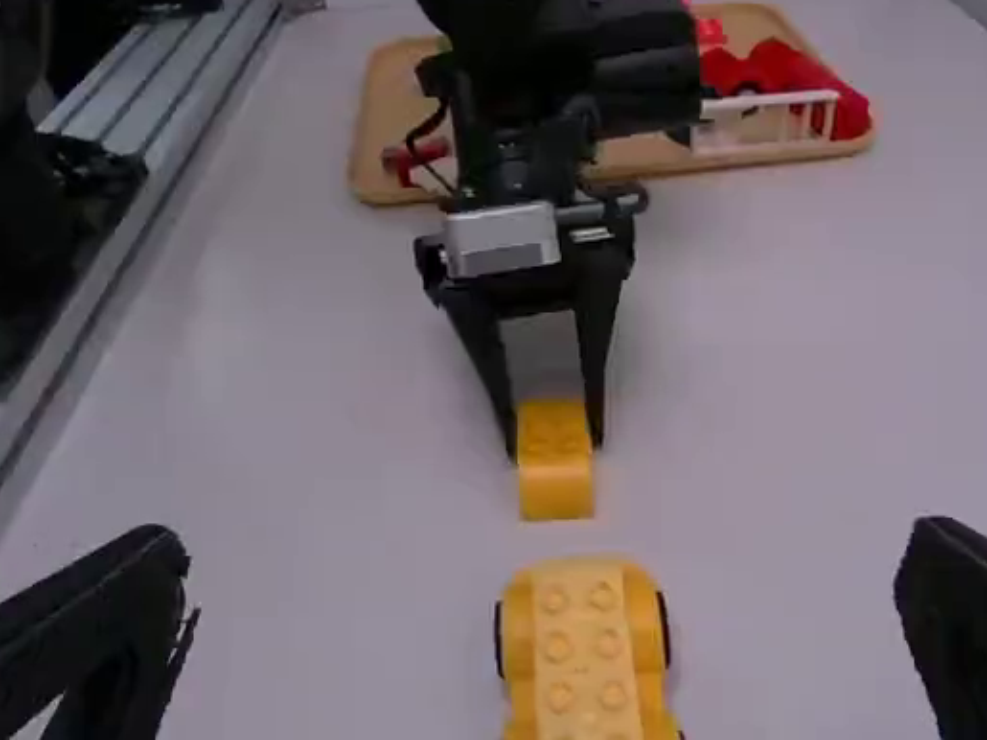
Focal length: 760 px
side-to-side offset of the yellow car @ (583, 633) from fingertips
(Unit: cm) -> right: 1.3
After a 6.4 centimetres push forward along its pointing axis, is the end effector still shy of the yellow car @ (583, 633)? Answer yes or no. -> yes
